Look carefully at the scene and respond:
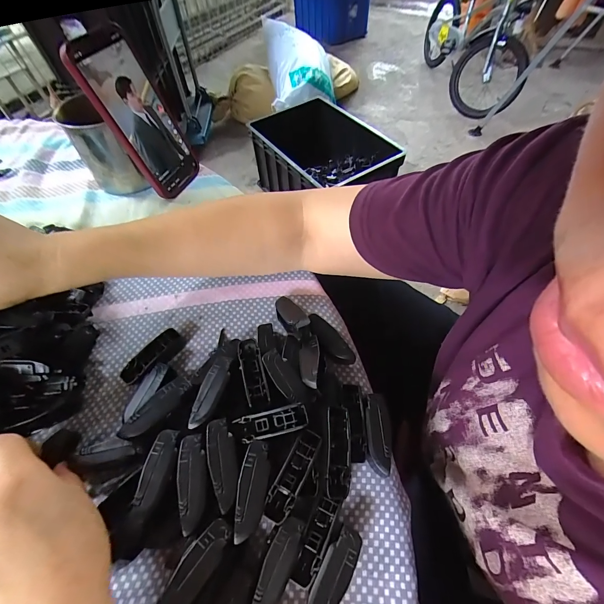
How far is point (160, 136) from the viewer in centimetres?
38.2

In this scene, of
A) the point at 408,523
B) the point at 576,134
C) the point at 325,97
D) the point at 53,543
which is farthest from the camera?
the point at 325,97

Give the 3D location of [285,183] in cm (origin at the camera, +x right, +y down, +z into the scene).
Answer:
(-7.2, -52.2, 140.6)

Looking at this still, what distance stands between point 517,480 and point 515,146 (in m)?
0.22

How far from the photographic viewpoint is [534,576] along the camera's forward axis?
0.18m

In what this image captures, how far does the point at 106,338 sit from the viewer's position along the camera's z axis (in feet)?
0.97

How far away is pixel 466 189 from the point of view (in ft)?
0.69

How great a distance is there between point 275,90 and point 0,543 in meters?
2.54

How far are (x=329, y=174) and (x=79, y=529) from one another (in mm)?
1438

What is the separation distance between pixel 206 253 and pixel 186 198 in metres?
0.17

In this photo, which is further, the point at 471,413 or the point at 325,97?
the point at 325,97

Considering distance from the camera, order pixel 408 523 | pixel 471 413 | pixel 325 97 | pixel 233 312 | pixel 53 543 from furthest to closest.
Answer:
pixel 325 97, pixel 233 312, pixel 471 413, pixel 408 523, pixel 53 543

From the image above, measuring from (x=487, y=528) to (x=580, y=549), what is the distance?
66 mm

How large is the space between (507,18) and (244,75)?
1.55 meters

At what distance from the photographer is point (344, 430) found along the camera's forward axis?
219 mm

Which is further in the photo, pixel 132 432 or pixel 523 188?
pixel 132 432

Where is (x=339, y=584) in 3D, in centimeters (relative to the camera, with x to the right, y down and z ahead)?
(2.2, 16.2, 18.3)

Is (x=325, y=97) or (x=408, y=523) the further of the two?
(x=325, y=97)

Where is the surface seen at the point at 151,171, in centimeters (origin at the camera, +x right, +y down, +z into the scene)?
(-17.7, -15.4, 37.7)

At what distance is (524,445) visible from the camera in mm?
224

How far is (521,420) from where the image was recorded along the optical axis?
221 mm

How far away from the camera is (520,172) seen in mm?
190

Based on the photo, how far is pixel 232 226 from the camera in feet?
0.87
